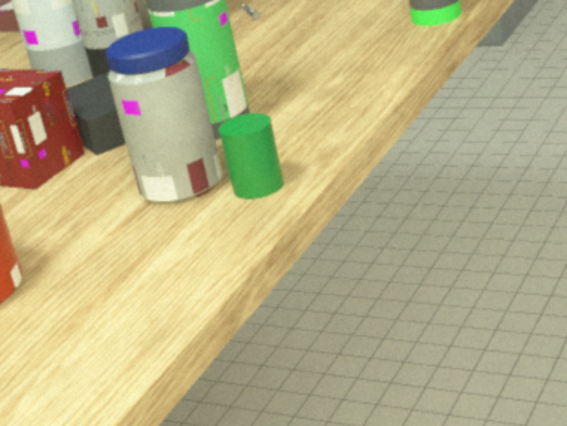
The distance between the lens and the jar near (164,115) is 88.0 centimeters.
The box near (11,121) and the bottle near (194,8) sit about 17.2 centimeters from each other.
Measured from the camera, the cylinder near (252,155) is 88.4 centimeters away.
The distance separating the jar near (164,115) and the cylinder near (252,155) is roughly 7.0 centimeters.
The box near (11,121) appears at a camera distance of 96.6 centimeters.
